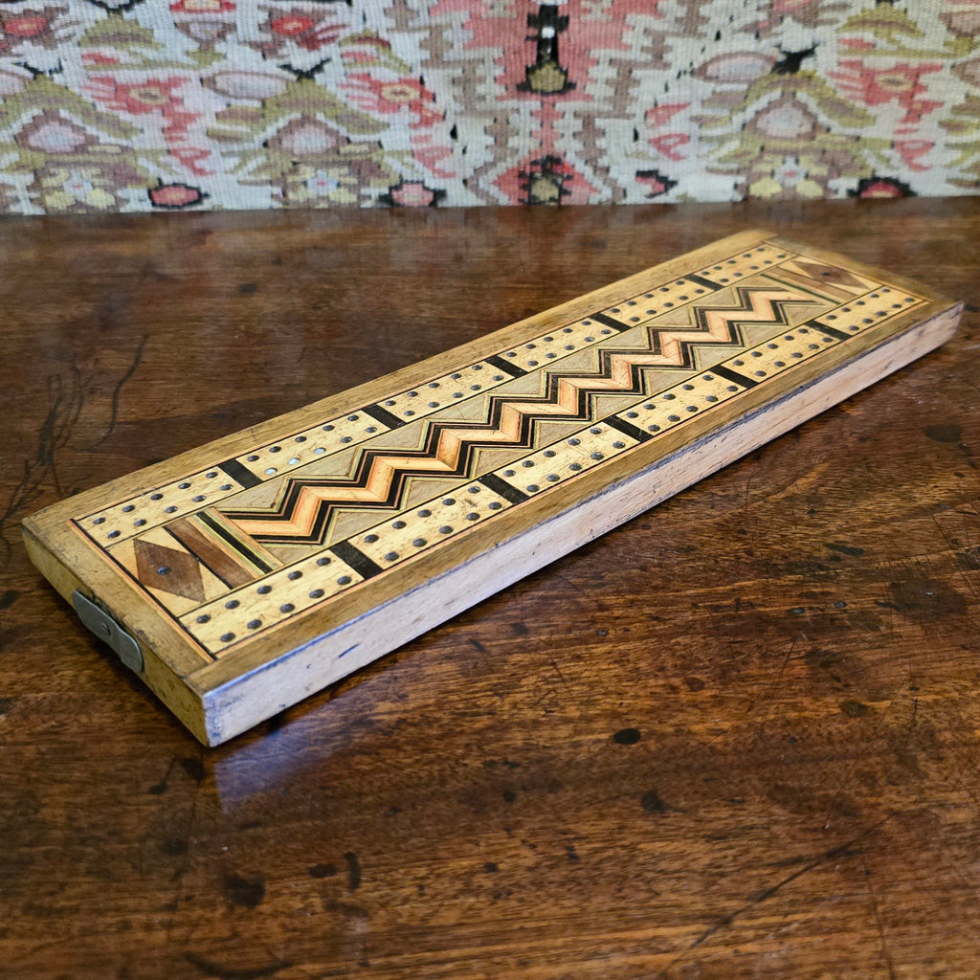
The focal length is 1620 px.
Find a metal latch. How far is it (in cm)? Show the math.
Position in the image: (109, 631)
Opposite edges: (72, 593), (142, 671)
Apparent size = √((142 − 72)² + (671 − 593)²) = 105 px
Real size ≈ 3.1 cm
Depth = focal length × real size / apparent size = 1620 × 3.1 / 105 = 47.8 cm
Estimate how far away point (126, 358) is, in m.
0.650
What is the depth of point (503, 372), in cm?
59.7
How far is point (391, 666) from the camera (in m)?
0.489
